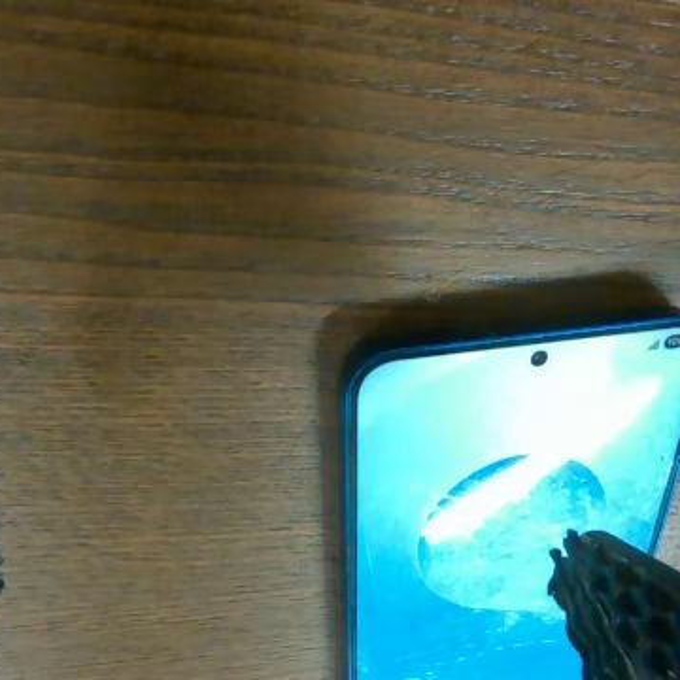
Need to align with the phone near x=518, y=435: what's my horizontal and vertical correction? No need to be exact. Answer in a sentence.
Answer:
The gripper is lined up with the phone near x=518, y=435 once it moves 47 millimetres to the right and 0 millimetres up.
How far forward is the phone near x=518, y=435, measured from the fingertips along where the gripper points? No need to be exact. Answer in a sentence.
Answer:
Along the tool axis, the phone near x=518, y=435 sits beyond the tool tip by 33 millimetres.
